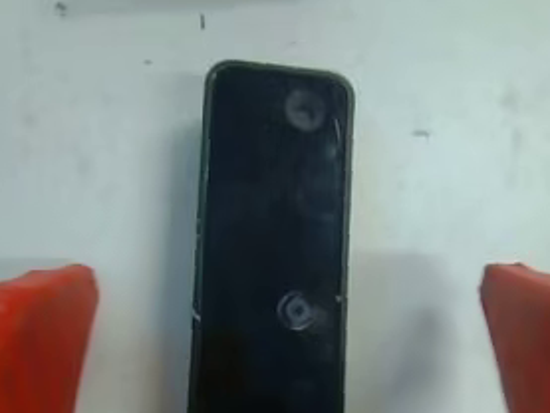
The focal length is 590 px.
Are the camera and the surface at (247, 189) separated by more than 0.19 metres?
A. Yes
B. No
B.
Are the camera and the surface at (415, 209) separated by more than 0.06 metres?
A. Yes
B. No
A.
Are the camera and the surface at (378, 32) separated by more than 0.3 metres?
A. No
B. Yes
A.
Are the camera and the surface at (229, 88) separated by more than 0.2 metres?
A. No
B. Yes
A.
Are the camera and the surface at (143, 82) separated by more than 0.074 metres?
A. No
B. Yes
B.
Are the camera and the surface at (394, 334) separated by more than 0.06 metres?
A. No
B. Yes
B.
